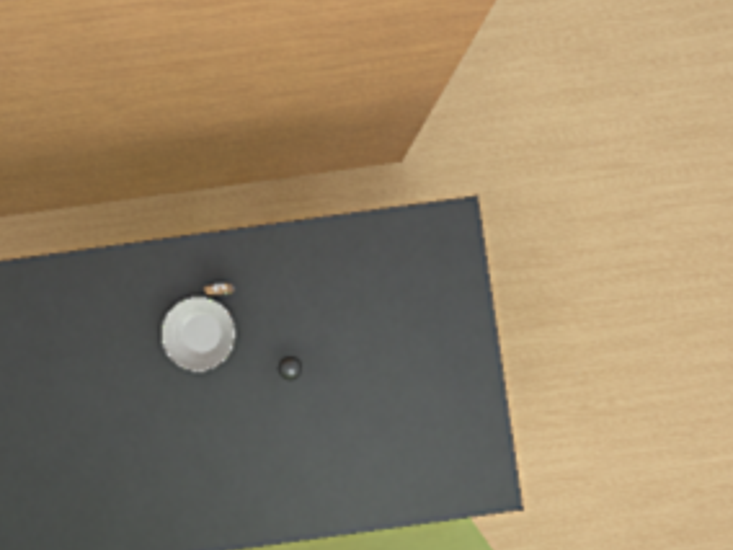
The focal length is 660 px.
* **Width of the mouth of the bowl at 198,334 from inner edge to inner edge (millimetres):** 122
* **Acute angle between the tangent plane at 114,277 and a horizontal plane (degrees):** 0
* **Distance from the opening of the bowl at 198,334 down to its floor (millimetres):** 34
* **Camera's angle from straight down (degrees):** 5
